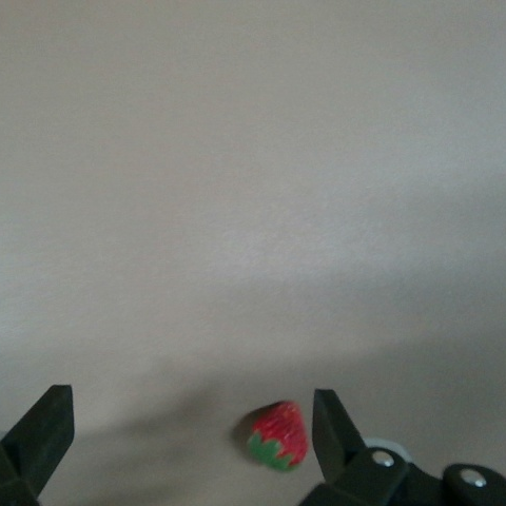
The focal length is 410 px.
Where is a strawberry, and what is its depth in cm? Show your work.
Position in the image: (277, 442)
Edge pixels: (252, 435), (305, 435)
Size in the image = 305 - 252 = 53 px
Real size ≈ 2.9 cm
Depth = focal length * real size / size in the image = 410 * 2.9 / 53 = 22.4 cm
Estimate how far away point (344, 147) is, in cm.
26.1
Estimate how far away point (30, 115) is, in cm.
23.5
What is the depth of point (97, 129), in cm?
24.0
